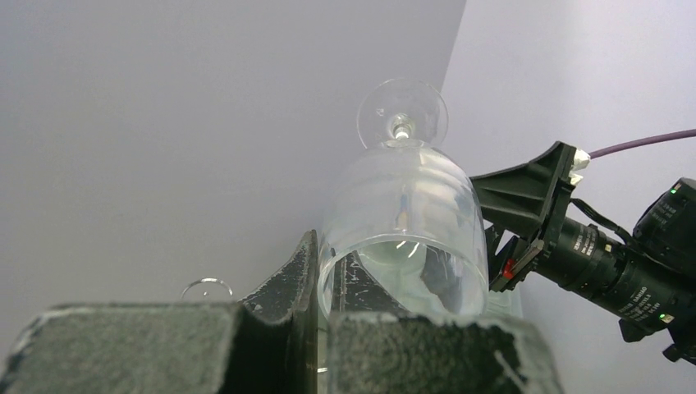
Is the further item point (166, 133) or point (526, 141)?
point (526, 141)

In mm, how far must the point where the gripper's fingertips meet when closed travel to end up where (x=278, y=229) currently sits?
660

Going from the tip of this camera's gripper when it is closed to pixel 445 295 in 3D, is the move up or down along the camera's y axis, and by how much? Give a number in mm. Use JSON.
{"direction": "down", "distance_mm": 21}

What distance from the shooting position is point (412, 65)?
2.669ft

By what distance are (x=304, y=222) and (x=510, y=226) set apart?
588 mm

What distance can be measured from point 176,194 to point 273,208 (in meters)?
0.201

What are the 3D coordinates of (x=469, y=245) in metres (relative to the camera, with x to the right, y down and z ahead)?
(0.044, 0.017, 0.127)

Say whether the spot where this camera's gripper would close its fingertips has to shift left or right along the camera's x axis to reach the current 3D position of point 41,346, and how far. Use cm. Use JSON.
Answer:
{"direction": "left", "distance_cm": 2.2}

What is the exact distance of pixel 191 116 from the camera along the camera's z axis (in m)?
0.581

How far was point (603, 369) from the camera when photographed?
0.680 m

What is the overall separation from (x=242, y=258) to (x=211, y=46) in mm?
425

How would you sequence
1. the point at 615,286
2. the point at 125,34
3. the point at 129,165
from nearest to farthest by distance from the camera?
1. the point at 615,286
2. the point at 125,34
3. the point at 129,165

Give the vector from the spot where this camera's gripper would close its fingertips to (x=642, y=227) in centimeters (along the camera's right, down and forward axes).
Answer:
(24.6, 0.6, 13.5)

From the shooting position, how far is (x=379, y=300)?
0.264ft

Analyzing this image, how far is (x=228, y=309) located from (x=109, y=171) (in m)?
0.623

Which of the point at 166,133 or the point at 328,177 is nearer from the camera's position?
the point at 166,133

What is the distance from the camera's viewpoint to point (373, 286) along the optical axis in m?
0.089

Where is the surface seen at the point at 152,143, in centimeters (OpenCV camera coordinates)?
(-31.2, -9.0, 56.4)

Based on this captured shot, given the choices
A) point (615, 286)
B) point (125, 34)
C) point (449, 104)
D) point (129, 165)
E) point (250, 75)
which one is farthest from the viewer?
point (449, 104)

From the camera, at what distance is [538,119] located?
71.9 cm

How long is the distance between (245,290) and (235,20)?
0.557 m

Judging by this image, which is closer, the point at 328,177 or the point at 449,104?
the point at 328,177

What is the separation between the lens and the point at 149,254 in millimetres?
642

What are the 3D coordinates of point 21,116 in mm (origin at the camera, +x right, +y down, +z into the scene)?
(-422, -108, 455)

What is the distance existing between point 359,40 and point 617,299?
60.8 centimetres

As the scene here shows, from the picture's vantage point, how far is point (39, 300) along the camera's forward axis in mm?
565

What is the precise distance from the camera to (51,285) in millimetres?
566
